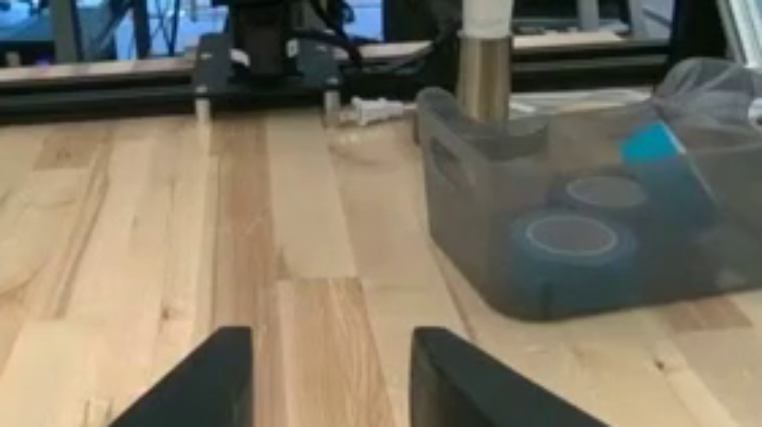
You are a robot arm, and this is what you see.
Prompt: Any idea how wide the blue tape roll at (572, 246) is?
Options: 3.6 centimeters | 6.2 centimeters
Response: 6.2 centimeters

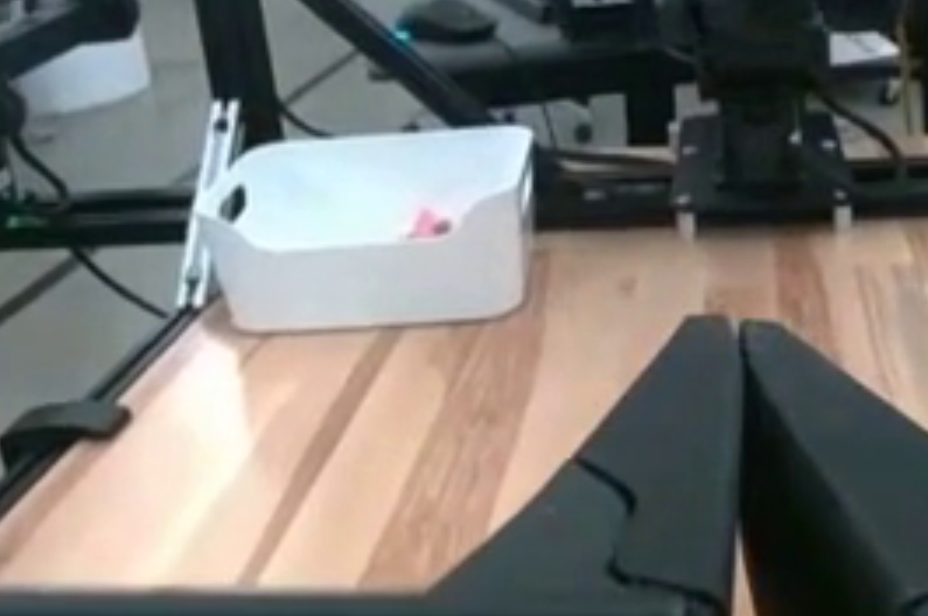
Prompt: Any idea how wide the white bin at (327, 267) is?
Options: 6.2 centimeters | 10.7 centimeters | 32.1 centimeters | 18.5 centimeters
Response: 18.5 centimeters

